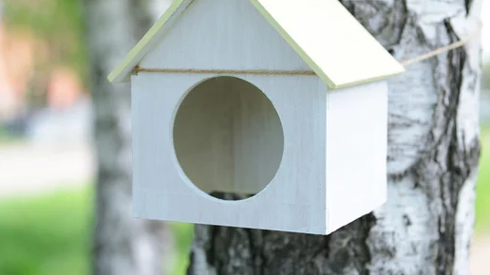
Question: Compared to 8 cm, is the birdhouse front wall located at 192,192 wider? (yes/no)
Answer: Yes

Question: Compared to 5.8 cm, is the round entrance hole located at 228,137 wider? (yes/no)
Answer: Yes

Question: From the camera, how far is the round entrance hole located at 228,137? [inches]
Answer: 40.2 in

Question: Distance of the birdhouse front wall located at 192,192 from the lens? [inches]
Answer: 34.1 in

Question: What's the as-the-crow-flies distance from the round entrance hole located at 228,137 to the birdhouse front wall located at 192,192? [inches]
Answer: 6.3 in

